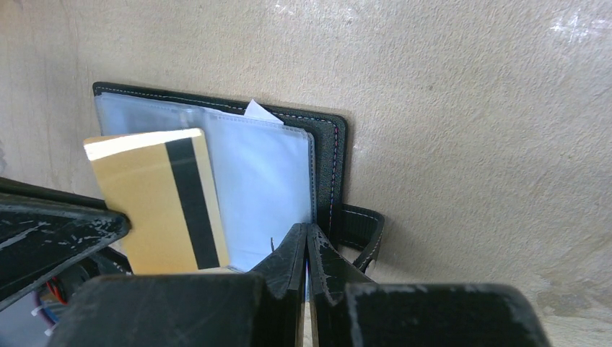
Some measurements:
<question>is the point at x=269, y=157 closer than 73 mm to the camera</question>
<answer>No</answer>
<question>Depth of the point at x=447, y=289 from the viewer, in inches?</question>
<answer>I'd estimate 1.3 in.</answer>
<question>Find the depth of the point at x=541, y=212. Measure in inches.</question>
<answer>Looks like 4.3 in.</answer>
